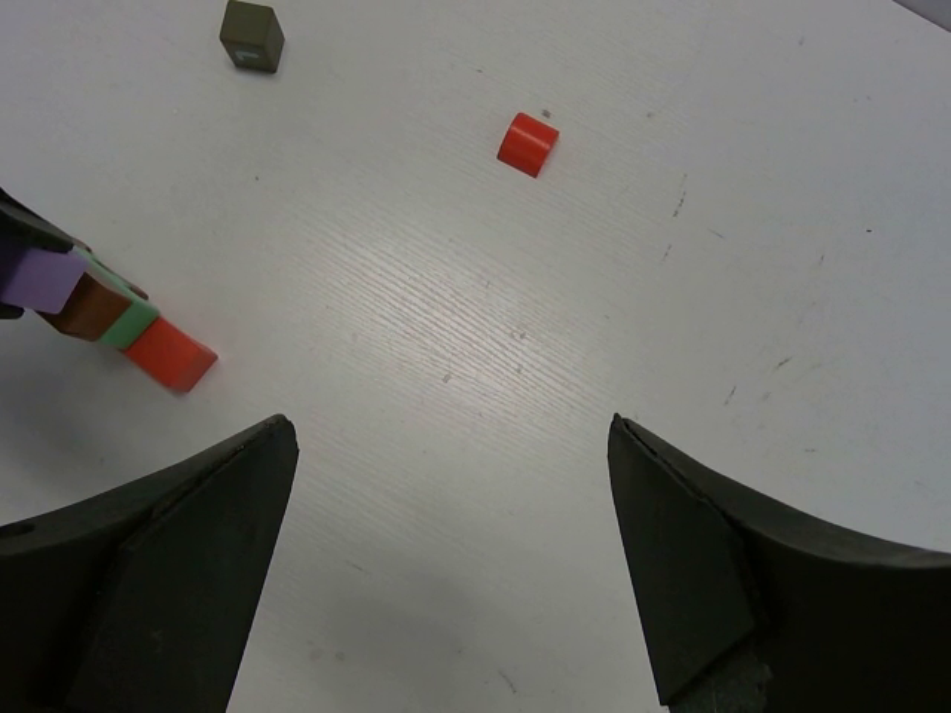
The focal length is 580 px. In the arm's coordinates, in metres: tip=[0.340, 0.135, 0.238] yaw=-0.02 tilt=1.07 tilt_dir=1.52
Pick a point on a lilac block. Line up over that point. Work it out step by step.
Lilac block: at (37, 278)
Spot straight below the gripper: (447, 454)
Error right in the picture ≈ -0.183 m
Error up in the picture ≈ 0.071 m
Picture right, in the arm's axes = (cos(yaw), sin(yaw)) = (cos(-0.02), sin(-0.02)) = (1.000, -0.020)
Picture up, in the arm's axes = (-sin(yaw), cos(yaw)) = (0.020, 1.000)
Move = error right × picture right + error up × picture up = -0.183 × (1.000, -0.020) + 0.071 × (0.020, 1.000) = (-0.182, 0.075) m
New position = tip + move = (0.340, 0.135) + (-0.182, 0.075) = (0.158, 0.210) m
Length of the move = √((-0.182)² + 0.075²) = 0.197 m
Lined up before moving (within 0.02 m)? 0.197 ≥ 0.02, so no
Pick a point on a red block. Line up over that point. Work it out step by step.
Red block: at (164, 352)
Spot straight below the gripper: (447, 454)
Error right in the picture ≈ -0.168 m
Error up in the picture ≈ 0.056 m
Picture right, in the arm's axes = (cos(yaw), sin(yaw)) = (cos(-0.02), sin(-0.02)) = (1.000, -0.020)
Picture up, in the arm's axes = (-sin(yaw), cos(yaw)) = (0.020, 1.000)
Move = error right × picture right + error up × picture up = -0.168 × (1.000, -0.020) + 0.056 × (0.020, 1.000) = (-0.167, 0.059) m
New position = tip + move = (0.340, 0.135) + (-0.167, 0.059) = (0.173, 0.194) m
Length of the move = √((-0.167)² + 0.059²) = 0.177 m
Lined up before moving (within 0.02 m)? 0.177 ≥ 0.02, so no
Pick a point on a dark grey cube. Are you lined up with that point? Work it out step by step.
Dark grey cube: at (253, 37)
Spot straight below the gripper: (447, 454)
Error right in the picture ≈ -0.129 m
Error up in the picture ≈ 0.261 m
Picture right, in the arm's axes = (cos(yaw), sin(yaw)) = (cos(-0.02), sin(-0.02)) = (1.000, -0.020)
Picture up, in the arm's axes = (-sin(yaw), cos(yaw)) = (0.020, 1.000)
Move = error right × picture right + error up × picture up = -0.129 × (1.000, -0.020) + 0.261 × (0.020, 1.000) = (-0.124, 0.264) m
New position = tip + move = (0.340, 0.135) + (-0.124, 0.264) = (0.216, 0.399) m
Length of the move = √((-0.124)² + 0.264²) = 0.292 m
Lined up (within 0.02 m)? 0.292 ≥ 0.02, so no
